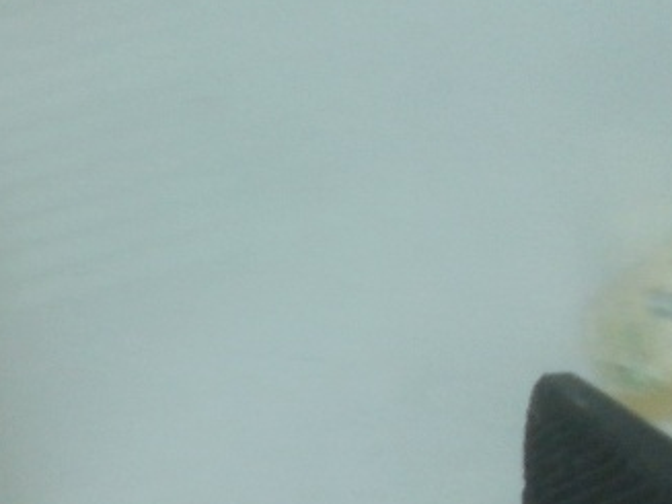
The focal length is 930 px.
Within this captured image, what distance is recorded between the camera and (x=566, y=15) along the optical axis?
0.49 m

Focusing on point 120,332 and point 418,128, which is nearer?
point 120,332

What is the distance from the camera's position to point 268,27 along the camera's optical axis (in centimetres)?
46.9

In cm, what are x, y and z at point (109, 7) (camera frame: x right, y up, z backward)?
(-11.6, 12.6, -46.5)

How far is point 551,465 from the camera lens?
11.4 cm

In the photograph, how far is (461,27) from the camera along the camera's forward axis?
47.9 centimetres

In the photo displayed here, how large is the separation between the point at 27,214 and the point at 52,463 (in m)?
0.12

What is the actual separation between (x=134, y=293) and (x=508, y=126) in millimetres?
197

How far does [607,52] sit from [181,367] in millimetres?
262

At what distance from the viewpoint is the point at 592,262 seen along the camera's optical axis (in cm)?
44.3

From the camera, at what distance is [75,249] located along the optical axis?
0.42 metres

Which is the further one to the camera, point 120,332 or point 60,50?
point 60,50

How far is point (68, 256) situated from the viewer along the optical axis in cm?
41.9

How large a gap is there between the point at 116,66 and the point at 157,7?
4.0 centimetres

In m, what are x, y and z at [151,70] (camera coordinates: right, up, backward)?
(-0.092, 0.091, -0.455)

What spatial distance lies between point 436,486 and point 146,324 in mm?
142

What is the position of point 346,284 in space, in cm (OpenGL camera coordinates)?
(0.5, -1.5, -42.8)

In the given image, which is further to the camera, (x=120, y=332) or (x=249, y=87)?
(x=249, y=87)

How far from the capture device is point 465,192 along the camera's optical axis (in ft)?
1.47

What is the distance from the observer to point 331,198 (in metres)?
0.44

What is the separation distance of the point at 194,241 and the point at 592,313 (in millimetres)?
182
